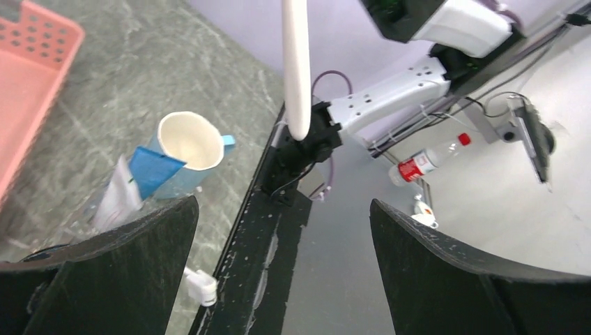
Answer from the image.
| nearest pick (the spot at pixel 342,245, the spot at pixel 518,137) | the spot at pixel 342,245 |
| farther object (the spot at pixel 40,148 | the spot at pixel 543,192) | the spot at pixel 543,192 |
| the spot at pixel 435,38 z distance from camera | 36.3cm |
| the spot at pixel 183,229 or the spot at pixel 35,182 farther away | the spot at pixel 35,182 |
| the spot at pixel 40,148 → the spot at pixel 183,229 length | 34.8cm |
